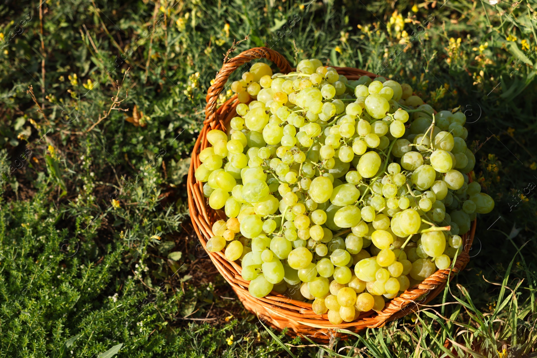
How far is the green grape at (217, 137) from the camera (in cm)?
103.5
